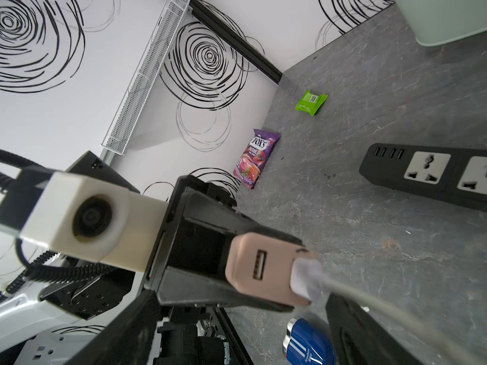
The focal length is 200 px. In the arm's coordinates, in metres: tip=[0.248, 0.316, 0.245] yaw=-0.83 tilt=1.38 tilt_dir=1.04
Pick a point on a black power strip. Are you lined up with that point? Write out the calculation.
Black power strip: pixel (457, 180)
Where the gripper would land if lowered straight down: (245, 298)
Error right in the image ≈ 0.078 m
Error up in the image ≈ 0.115 m
Image right, in the arm's axes = (cos(yaw), sin(yaw)) = (cos(-0.83), sin(-0.83)) = (0.675, -0.738)
Image up, in the arm's axes = (-sin(yaw), cos(yaw)) = (0.738, 0.675)
Move = error right × image right + error up × image up = 0.078 × (0.675, -0.738) + 0.115 × (0.738, 0.675) = (0.138, 0.020) m
New position = tip + move = (0.248, 0.316) + (0.138, 0.020) = (0.386, 0.336) m
Distance to move = √(0.138² + 0.020²) = 0.139 m
Lined up (within 0.02 m)? 0.139 ≥ 0.02, so no
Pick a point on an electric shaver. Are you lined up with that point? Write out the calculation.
Electric shaver: pixel (308, 344)
Where the gripper would land if lowered straight down: (245, 298)
Error right in the image ≈ -0.146 m (measured in the arm's xy plane; from this camera angle, the point appears right of the landing spot)
Error up in the image ≈ 0.010 m (measured in the arm's xy plane; from this camera angle, the point appears below the landing spot)
Image right, in the arm's axes = (cos(yaw), sin(yaw)) = (cos(-0.83), sin(-0.83)) = (0.675, -0.738)
Image up, in the arm's axes = (-sin(yaw), cos(yaw)) = (0.738, 0.675)
Move = error right × image right + error up × image up = -0.146 × (0.675, -0.738) + 0.010 × (0.738, 0.675) = (-0.091, 0.114) m
New position = tip + move = (0.248, 0.316) + (-0.091, 0.114) = (0.157, 0.430) m
Distance to move = √((-0.091)² + 0.114²) = 0.146 m
Lined up (within 0.02 m)? 0.146 ≥ 0.02, so no
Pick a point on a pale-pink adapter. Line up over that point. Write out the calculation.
Pale-pink adapter: pixel (261, 268)
Where the gripper would land if lowered straight down: (245, 298)
Error right in the image ≈ 0.012 m
Error up in the image ≈ 0.010 m
Image right, in the arm's axes = (cos(yaw), sin(yaw)) = (cos(-0.83), sin(-0.83)) = (0.675, -0.738)
Image up, in the arm's axes = (-sin(yaw), cos(yaw)) = (0.738, 0.675)
Move = error right × image right + error up × image up = 0.012 × (0.675, -0.738) + 0.010 × (0.738, 0.675) = (0.015, -0.002) m
New position = tip + move = (0.248, 0.316) + (0.015, -0.002) = (0.263, 0.314) m
Distance to move = √(0.015² + (-0.002)²) = 0.015 m
Lined up to begin with (within 0.02 m)? 0.015 < 0.02, so yes
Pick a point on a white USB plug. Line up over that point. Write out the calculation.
White USB plug: pixel (305, 280)
Where the gripper would land if lowered straight down: (245, 298)
Error right in the image ≈ 0.020 m
Error up in the image ≈ 0.006 m
Image right, in the arm's axes = (cos(yaw), sin(yaw)) = (cos(-0.83), sin(-0.83)) = (0.675, -0.738)
Image up, in the arm's axes = (-sin(yaw), cos(yaw)) = (0.738, 0.675)
Move = error right × image right + error up × image up = 0.020 × (0.675, -0.738) + 0.006 × (0.738, 0.675) = (0.018, -0.011) m
New position = tip + move = (0.248, 0.316) + (0.018, -0.011) = (0.266, 0.305) m
Distance to move = √(0.018² + (-0.011)²) = 0.021 m
Lined up to begin with (within 0.02 m)? 0.021 ≥ 0.02, so no
